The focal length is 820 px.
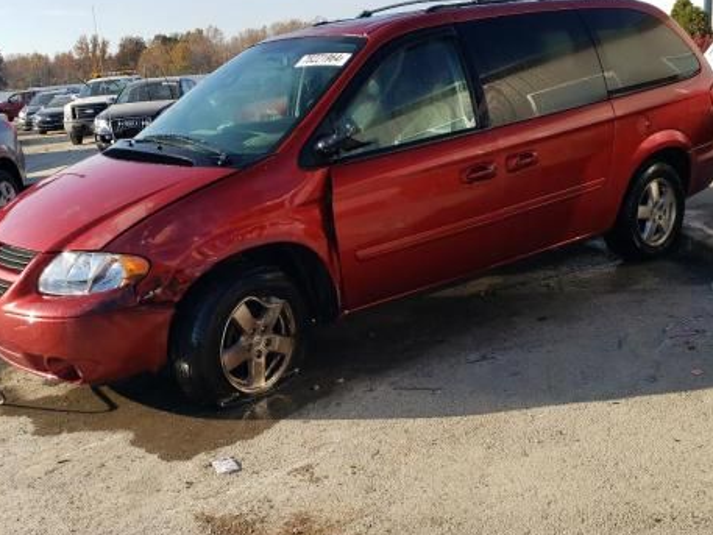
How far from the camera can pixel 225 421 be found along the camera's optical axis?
3.85 metres

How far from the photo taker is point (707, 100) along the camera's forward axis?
5.83m

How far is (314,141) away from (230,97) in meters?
0.96

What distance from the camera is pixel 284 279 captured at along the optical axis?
3.98 m

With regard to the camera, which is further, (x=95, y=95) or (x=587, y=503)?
(x=95, y=95)

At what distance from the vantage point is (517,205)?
4773mm

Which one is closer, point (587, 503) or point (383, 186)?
point (587, 503)

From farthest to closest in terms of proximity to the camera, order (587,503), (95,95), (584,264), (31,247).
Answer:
(95,95), (584,264), (31,247), (587,503)

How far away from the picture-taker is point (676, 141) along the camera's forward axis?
5612mm

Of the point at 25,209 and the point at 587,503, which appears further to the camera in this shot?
the point at 25,209

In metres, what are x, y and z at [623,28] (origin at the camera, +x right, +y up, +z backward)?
(1.77, 1.59, -5.46)

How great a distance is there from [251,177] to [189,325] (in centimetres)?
76

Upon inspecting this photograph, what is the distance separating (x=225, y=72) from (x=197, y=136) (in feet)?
2.71

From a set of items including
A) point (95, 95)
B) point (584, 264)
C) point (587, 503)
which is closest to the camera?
point (587, 503)

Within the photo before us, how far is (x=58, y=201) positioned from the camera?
406 cm

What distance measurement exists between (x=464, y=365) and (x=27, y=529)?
2.25 meters

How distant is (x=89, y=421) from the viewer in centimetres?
397

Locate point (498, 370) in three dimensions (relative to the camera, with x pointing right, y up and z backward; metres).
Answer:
(0.72, -0.52, -4.25)

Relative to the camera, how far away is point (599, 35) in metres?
5.32

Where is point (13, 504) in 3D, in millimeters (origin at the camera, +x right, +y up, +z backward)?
(-1379, -952, -3270)

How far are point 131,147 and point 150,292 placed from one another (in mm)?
1305

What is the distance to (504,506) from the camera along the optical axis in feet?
10.1

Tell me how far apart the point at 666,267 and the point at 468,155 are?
7.06ft
